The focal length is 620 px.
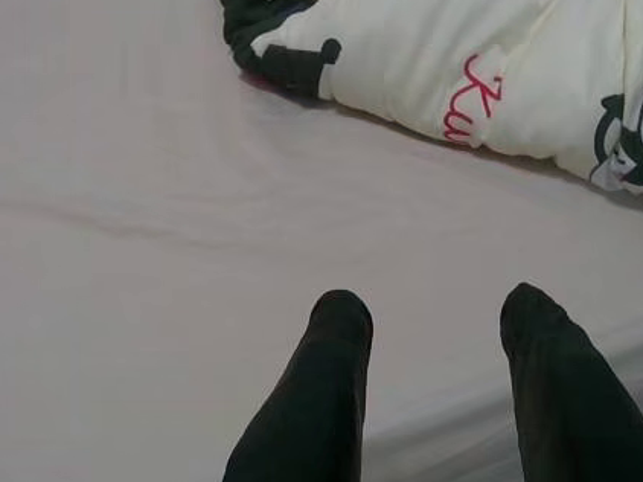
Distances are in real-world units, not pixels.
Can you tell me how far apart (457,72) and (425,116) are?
39 mm

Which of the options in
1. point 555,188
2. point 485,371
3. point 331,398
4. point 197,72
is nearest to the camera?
point 331,398

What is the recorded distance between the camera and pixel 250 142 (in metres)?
0.482

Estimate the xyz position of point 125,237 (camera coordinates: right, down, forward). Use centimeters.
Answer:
(-13.3, -0.3, 44.9)

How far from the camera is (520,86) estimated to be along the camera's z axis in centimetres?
40.6

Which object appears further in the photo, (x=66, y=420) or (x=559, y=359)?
(x=66, y=420)

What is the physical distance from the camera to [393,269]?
0.412 m

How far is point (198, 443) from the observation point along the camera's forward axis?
1.204ft

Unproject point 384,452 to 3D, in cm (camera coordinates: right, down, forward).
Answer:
(3.8, 12.3, 36.6)

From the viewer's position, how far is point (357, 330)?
0.303 ft

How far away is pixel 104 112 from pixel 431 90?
0.877 ft

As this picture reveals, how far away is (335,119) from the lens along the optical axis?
0.485 meters

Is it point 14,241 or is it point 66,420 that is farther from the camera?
point 14,241

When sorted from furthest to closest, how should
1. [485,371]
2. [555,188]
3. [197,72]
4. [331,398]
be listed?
[197,72], [555,188], [485,371], [331,398]

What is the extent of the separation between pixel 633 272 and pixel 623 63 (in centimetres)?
13.6

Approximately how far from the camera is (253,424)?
74mm

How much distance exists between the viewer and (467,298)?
395mm

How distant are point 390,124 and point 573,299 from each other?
18.9 cm

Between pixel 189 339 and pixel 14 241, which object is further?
pixel 14 241

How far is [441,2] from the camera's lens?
0.419 metres

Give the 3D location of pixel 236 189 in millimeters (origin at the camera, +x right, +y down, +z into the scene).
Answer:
(-59, -37, 460)

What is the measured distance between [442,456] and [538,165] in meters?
0.213

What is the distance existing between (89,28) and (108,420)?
375 millimetres
